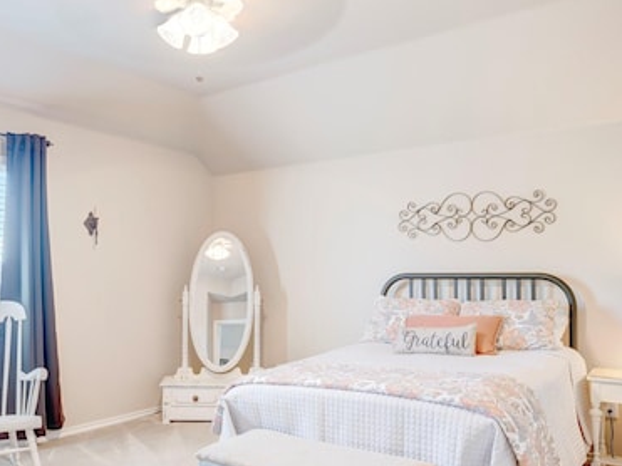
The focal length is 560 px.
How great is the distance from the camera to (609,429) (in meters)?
3.76

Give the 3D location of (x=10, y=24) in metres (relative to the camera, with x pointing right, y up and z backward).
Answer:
(-1.73, 1.20, -3.07)

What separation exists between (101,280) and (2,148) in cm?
124

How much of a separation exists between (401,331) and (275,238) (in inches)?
73.4

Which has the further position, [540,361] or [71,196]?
[71,196]

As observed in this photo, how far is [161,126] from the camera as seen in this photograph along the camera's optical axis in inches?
184

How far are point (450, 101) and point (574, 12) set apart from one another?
0.92 metres

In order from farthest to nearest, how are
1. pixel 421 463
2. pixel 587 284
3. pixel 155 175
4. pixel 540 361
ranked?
pixel 155 175, pixel 587 284, pixel 540 361, pixel 421 463

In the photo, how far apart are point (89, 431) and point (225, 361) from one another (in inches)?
50.7

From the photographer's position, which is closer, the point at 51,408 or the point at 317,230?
the point at 51,408

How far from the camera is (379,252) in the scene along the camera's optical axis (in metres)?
4.65

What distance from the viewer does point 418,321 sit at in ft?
12.2

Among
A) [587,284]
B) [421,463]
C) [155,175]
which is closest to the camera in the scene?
[421,463]

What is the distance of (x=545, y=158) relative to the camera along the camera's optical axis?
13.5 ft

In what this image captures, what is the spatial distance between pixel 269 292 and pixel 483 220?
195 cm

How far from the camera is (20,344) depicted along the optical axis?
3.28 meters

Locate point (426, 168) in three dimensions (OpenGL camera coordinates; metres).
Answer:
(0.86, 0.48, -4.53)

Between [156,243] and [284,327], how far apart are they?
54.4 inches

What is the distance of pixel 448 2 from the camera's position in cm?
320

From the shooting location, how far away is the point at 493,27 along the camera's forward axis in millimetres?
3532

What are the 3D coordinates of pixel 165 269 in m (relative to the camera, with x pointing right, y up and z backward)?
(-1.32, -0.33, -4.88)

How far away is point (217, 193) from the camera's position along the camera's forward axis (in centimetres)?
552

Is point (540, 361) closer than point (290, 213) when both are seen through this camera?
Yes
